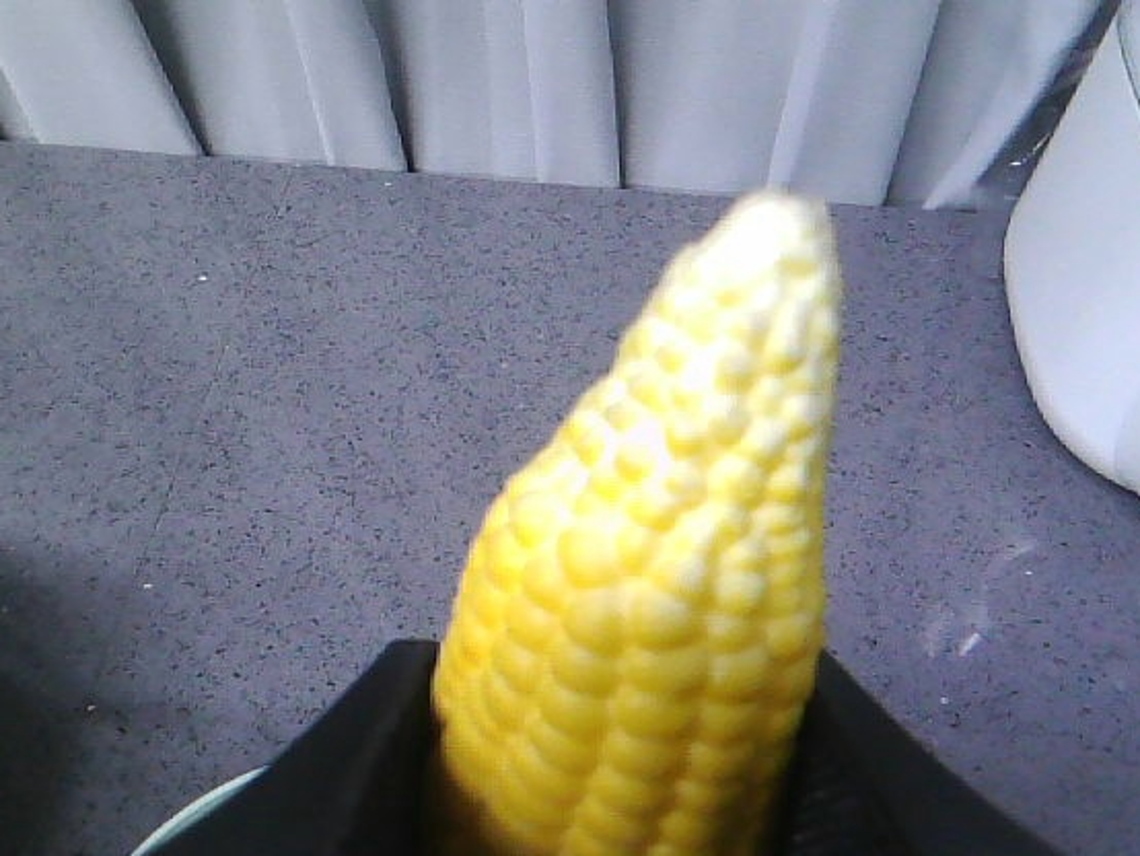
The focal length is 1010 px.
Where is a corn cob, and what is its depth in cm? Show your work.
Position in the image: (630, 649)
Endpoints: (467, 564), (822, 639)
Apparent size = √((822 - 467)² + (639 - 564)²) = 363 px
True size ≈ 3.6 cm
Depth = focal length × true size / apparent size = 1010 × 3.6 / 363 = 10.0 cm
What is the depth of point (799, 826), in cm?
10.1
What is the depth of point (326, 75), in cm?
56.0
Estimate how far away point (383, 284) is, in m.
0.56
